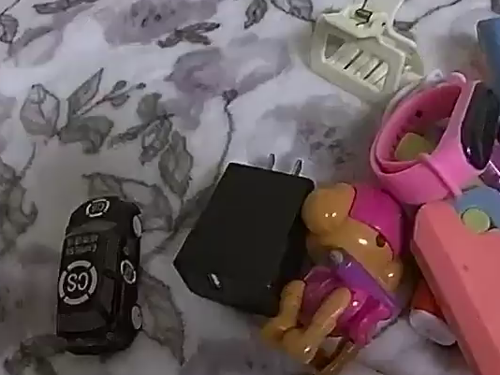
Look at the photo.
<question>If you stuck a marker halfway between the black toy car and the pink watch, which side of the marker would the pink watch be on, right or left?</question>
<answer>right</answer>
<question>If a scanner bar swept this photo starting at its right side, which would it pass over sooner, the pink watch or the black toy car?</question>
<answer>the pink watch</answer>
